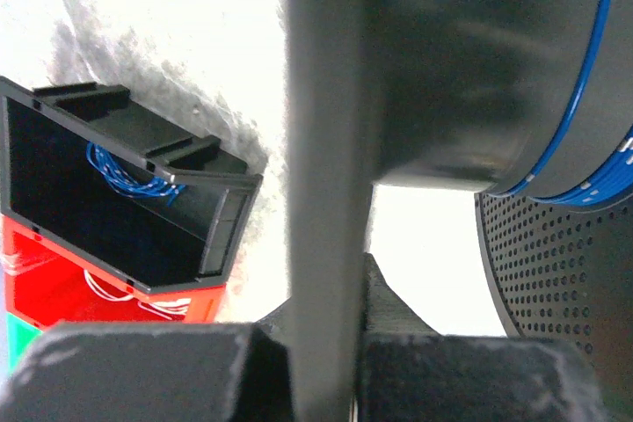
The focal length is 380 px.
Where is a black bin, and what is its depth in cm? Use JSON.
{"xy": [161, 242], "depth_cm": 34.8}
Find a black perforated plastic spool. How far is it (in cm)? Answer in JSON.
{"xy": [616, 280], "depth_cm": 9.4}
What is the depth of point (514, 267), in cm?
14.4
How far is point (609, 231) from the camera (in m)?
0.10
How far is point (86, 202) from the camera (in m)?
0.35
